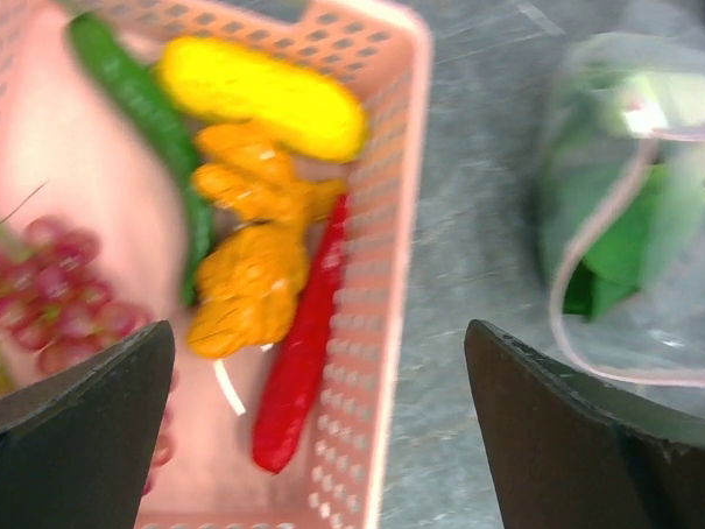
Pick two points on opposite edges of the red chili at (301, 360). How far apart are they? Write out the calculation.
Physical size: about 13.1 cm
Opposite edges: (262, 467), (344, 249)
Size in pixels = sqrt((344 - 262)^2 + (467 - 249)^2) = 233 px
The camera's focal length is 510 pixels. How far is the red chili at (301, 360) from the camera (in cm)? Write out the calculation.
Depth = focal length * physical size / size in pixels = 510 * 13.1 / 233 = 28.7 cm
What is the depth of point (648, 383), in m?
0.42
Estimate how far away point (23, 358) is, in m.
0.26
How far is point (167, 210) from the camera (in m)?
0.29
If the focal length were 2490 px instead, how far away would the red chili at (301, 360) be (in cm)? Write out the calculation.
Depth = focal length * physical size / size in pixels = 2490 * 13.1 / 233 = 140.0 cm
